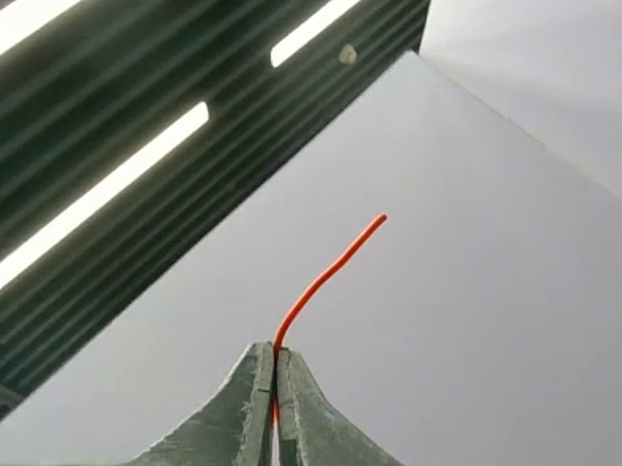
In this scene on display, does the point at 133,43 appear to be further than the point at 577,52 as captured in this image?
Yes

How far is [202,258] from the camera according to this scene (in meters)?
0.81

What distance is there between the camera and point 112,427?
0.71 meters

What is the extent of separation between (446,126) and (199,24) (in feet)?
5.37

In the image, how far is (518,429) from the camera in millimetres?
726

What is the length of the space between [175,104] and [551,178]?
1839mm

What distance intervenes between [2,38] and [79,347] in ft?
5.35

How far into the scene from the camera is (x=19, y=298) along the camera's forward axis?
233.3 cm

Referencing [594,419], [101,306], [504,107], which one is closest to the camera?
[594,419]

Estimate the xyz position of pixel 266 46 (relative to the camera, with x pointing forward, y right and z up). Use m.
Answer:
(2.702, -0.191, 0.792)

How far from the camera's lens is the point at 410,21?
364.8cm

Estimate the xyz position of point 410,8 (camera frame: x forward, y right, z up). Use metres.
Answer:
(3.552, 0.545, 1.237)

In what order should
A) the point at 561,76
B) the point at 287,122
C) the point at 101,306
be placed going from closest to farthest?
1. the point at 561,76
2. the point at 101,306
3. the point at 287,122

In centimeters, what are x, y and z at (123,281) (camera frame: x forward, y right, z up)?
(284.8, -87.9, -22.5)

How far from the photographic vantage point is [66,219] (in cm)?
230.2

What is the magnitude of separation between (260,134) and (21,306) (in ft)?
4.47

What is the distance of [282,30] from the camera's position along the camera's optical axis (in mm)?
2730

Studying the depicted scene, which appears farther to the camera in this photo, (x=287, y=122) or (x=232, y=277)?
(x=287, y=122)

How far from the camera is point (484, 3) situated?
31.89 inches

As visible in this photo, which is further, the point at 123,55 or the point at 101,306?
the point at 101,306

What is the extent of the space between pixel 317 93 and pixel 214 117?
0.75 meters

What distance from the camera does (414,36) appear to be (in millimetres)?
3795

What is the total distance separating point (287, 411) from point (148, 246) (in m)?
2.85
